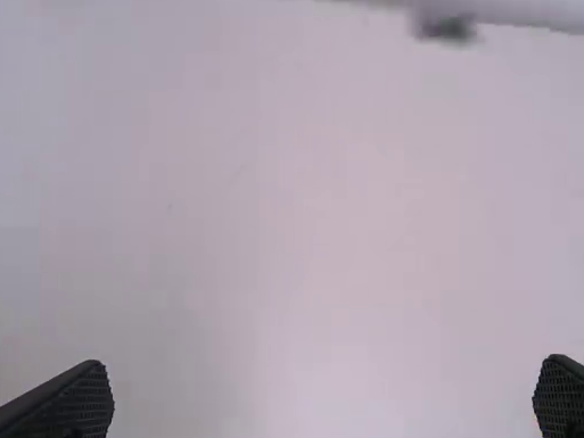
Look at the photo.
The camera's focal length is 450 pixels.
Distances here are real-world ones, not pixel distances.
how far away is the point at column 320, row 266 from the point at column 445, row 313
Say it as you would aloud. four inches
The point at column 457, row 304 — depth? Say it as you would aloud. twelve inches
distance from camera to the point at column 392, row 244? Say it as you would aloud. twelve inches
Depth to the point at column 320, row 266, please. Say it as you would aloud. eleven inches
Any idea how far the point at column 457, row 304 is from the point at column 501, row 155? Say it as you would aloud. six inches
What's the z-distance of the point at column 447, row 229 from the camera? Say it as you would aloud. thirteen inches
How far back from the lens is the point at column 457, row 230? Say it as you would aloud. thirteen inches
